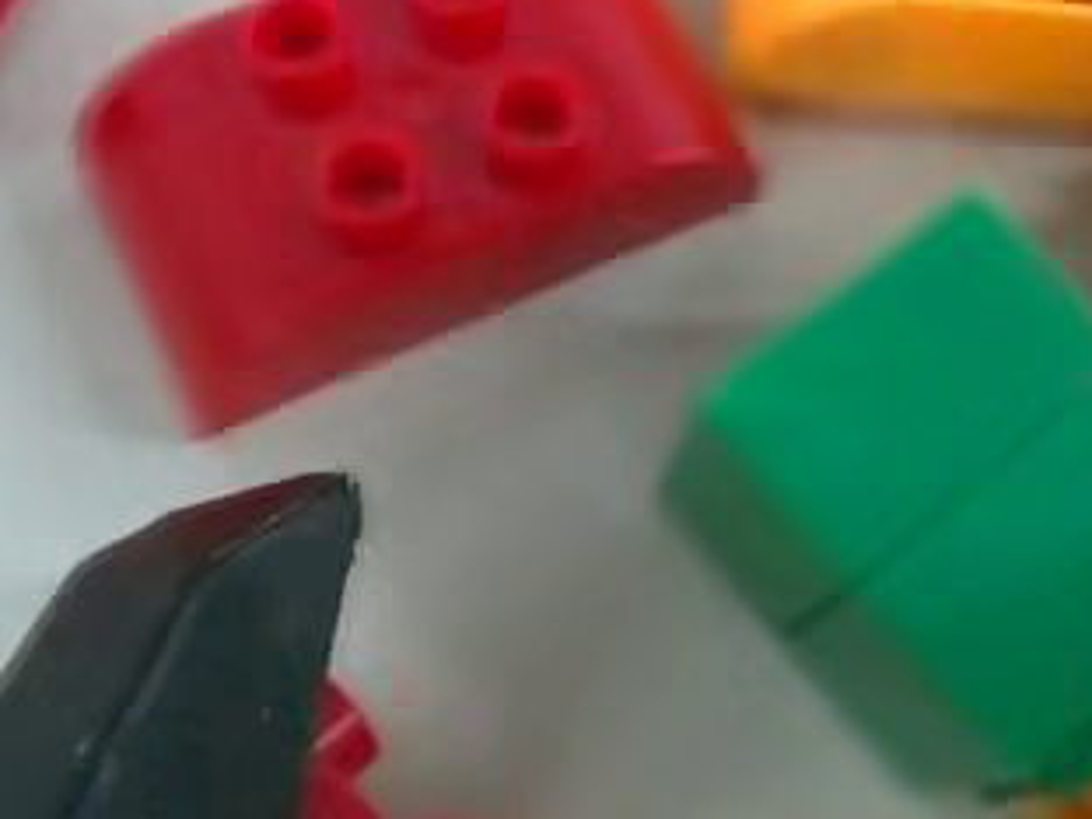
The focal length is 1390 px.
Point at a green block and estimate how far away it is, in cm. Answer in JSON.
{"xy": [817, 460], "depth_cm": 10.6}
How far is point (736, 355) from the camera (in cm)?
13.1
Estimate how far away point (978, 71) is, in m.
0.130
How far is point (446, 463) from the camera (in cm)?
12.5
